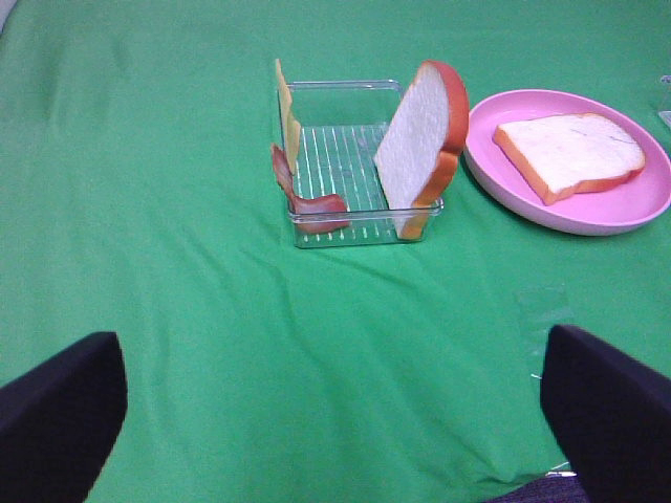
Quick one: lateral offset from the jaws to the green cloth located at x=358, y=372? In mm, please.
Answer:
22 millimetres to the right.
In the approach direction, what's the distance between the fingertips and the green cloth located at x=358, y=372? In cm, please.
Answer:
~22.3 centimetres.
